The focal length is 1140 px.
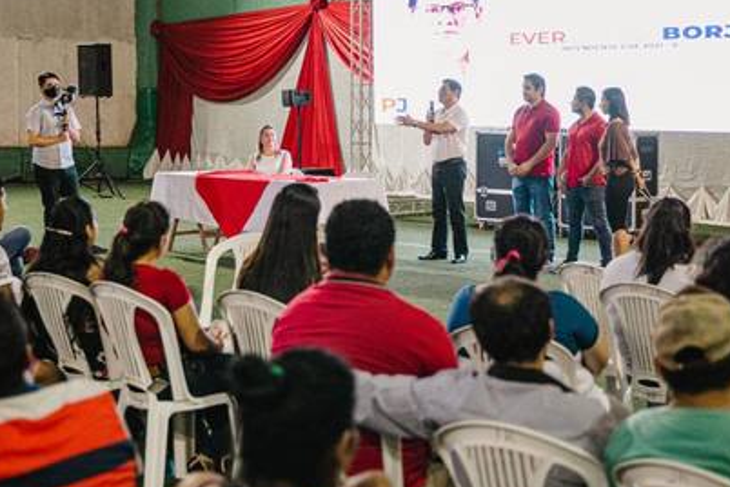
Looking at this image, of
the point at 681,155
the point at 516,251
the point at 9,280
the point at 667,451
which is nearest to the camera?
the point at 667,451

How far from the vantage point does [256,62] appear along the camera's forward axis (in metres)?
15.5

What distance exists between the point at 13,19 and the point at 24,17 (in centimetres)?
17

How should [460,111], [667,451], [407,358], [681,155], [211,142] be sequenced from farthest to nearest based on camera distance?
[211,142] > [681,155] > [460,111] > [407,358] > [667,451]

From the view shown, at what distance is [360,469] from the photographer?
2.71 metres

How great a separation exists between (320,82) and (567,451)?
12.7 metres

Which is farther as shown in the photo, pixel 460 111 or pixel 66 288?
pixel 460 111

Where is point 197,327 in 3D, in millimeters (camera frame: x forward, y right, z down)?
(3749, -547, 275)

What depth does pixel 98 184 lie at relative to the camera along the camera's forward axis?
14.7 metres

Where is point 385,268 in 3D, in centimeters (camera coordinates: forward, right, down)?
(299, 5, 6)

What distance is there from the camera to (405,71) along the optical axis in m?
11.7

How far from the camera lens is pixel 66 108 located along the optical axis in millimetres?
8963

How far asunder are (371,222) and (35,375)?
1.33m

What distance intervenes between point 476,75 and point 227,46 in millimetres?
5749

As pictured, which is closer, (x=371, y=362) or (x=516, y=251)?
(x=371, y=362)

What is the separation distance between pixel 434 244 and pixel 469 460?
6.77 metres

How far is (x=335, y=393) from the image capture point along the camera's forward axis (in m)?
1.68

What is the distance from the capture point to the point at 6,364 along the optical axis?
2.05 metres

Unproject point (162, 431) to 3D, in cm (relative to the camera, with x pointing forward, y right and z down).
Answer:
(376, -66, 61)

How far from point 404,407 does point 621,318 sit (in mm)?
1688

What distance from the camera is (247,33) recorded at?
51.4ft

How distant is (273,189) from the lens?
312 inches

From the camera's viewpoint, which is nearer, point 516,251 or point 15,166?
point 516,251
